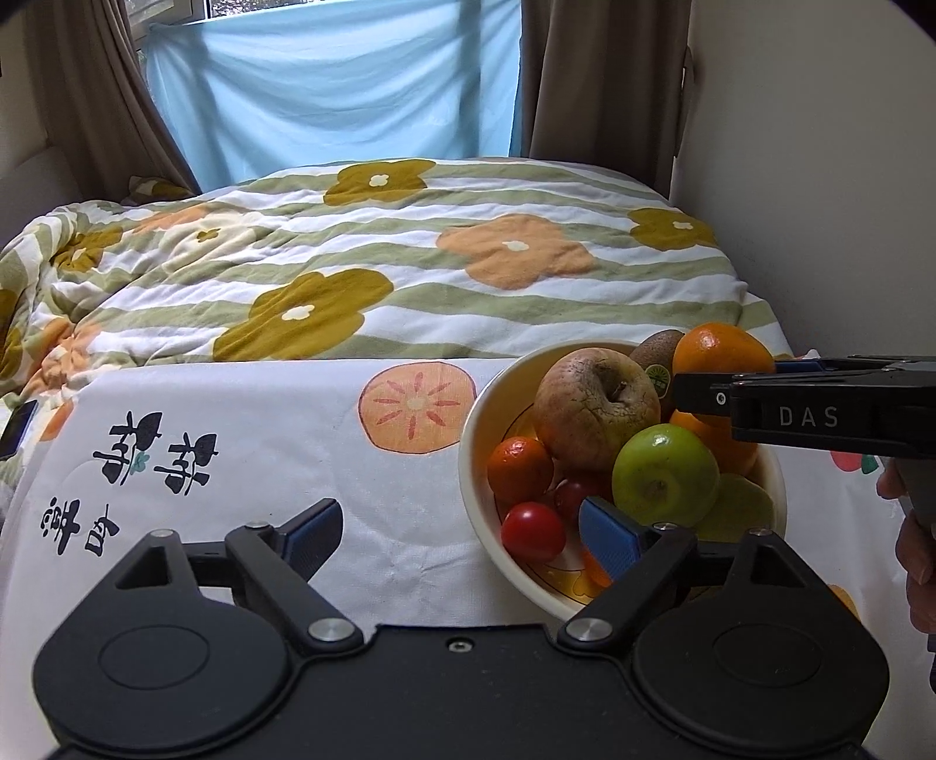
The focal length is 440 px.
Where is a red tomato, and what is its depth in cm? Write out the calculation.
Pixel: (531, 531)
Endpoints: (533, 501), (533, 561)
Span in pixels = 561 - 501 = 60 px
True span: about 3.0 cm
Depth = focal length * true span / span in pixels = 440 * 3.0 / 60 = 22.0 cm
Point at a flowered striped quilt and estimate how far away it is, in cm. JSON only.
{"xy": [414, 257], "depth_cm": 74.0}
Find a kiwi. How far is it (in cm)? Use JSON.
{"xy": [654, 355], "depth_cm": 25.1}
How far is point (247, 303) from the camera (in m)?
0.69
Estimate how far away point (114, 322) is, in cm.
68.8
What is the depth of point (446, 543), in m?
0.23
